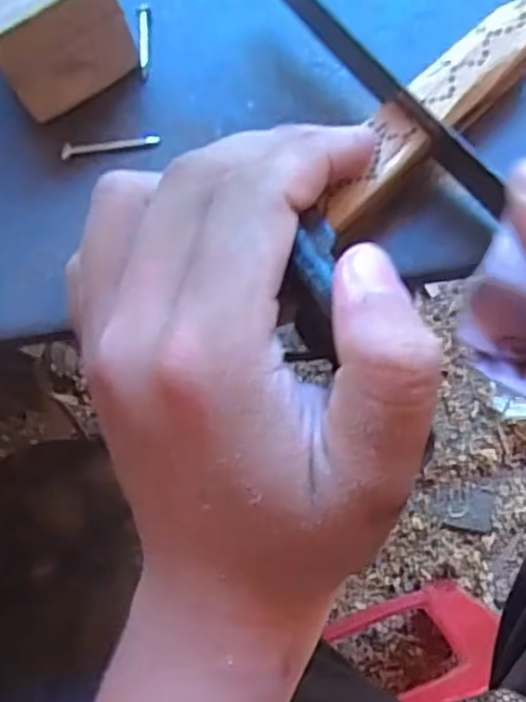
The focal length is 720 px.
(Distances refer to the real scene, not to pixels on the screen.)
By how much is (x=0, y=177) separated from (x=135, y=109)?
0.158 ft

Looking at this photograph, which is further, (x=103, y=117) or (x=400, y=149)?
(x=103, y=117)

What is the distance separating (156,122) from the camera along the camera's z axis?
23.5 centimetres

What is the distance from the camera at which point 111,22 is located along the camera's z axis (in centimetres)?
22.3

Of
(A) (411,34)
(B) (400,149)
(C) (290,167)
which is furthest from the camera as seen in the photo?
(A) (411,34)

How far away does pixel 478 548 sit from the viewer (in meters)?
0.86

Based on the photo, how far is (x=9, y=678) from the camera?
39.0cm

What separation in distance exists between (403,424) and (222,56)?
5.85 inches

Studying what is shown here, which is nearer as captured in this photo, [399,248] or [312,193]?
[312,193]

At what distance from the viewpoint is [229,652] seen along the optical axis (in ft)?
0.61

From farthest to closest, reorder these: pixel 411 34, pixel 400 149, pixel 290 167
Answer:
pixel 411 34 → pixel 400 149 → pixel 290 167

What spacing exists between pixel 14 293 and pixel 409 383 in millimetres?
138

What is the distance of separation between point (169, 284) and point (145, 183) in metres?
0.04

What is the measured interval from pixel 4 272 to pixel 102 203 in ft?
0.19

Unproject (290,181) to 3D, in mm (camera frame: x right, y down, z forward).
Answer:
(7, -40, 174)

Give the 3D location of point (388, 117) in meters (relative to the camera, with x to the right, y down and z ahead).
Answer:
(0.036, -0.066, 0.206)

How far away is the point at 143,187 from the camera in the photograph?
0.19 meters

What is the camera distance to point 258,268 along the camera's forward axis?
16.1 centimetres

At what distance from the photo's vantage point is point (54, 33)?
218mm

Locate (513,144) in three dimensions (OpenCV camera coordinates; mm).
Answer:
(75, -61, 215)

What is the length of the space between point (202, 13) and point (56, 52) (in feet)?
0.17

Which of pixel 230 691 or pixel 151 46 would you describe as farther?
pixel 151 46

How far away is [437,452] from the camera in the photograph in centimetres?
88.6
